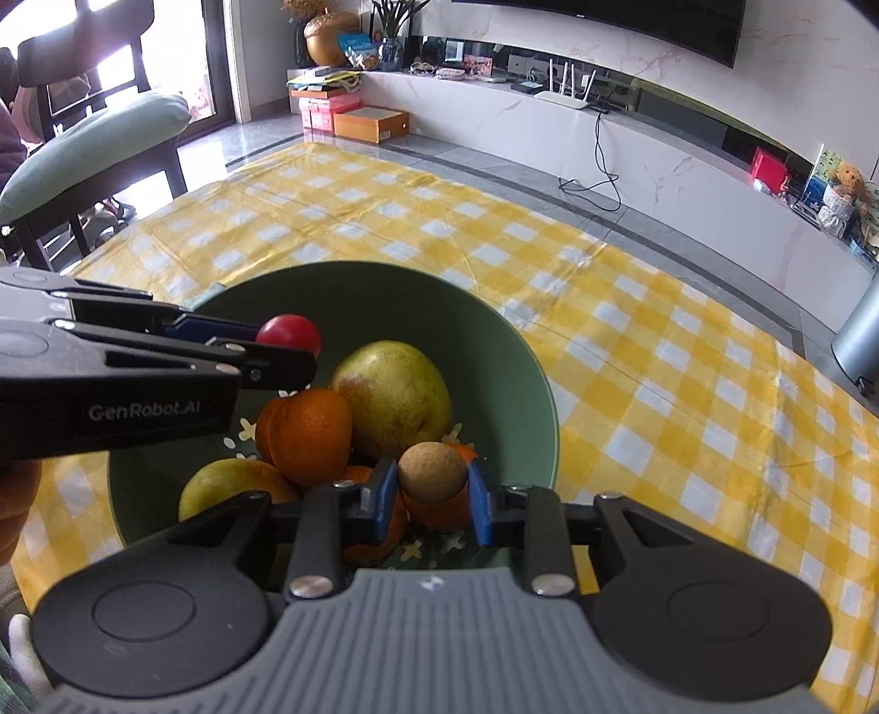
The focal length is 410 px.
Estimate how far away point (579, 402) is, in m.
0.269
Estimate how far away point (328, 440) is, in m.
0.168
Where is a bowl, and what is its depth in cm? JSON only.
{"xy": [358, 303], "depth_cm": 23.5}
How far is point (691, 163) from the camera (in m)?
1.107
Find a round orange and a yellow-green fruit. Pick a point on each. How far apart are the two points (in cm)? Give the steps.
Round orange: pixel (309, 430), depth ≈ 16.5 cm
Yellow-green fruit: pixel (221, 479), depth ≈ 15.0 cm
Gap across the image ≈ 4.1 cm
Depth gap = 16.5 - 15.0 = 1.5 cm
Straight-line distance = √(gap across the image² + depth gap²) = √(4.1² + 1.5²) = 4.4 cm
